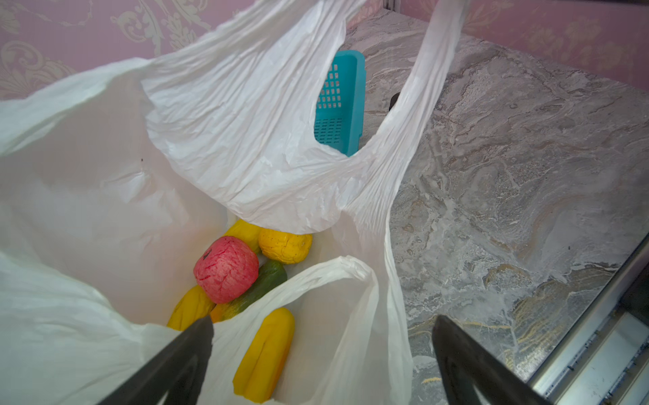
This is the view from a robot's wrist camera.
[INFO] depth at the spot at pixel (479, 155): 37.7 centimeters
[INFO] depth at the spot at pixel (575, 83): 41.3 centimeters
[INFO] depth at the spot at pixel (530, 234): 30.3 centimeters
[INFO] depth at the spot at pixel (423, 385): 24.8 centimeters
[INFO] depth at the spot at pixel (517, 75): 45.0 centimeters
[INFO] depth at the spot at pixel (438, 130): 42.0 centimeters
